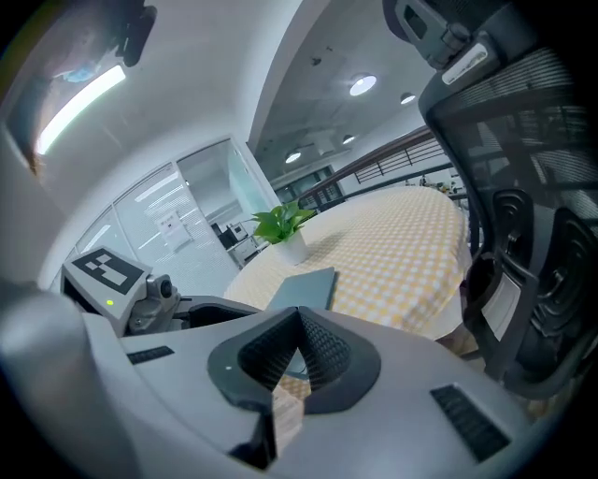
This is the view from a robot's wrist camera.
depth of the point at (177, 206)
Measure in metres. Tell me briefly. -> That's 1.49 m.
the depth at the point at (418, 209) in metres? Tell me briefly. -> Estimated at 0.33 m.
How much distance separates the camera from the point at (384, 146) in metres? Tell me briefly. -> Around 0.70 m.
Depth estimate for the point at (204, 255), please. Measure in metres. Tell me briefly. -> About 1.67 m.
Looking at this photo, what's the depth of the point at (208, 129) in metres? Tell me briefly. -> Looks like 1.58 m.
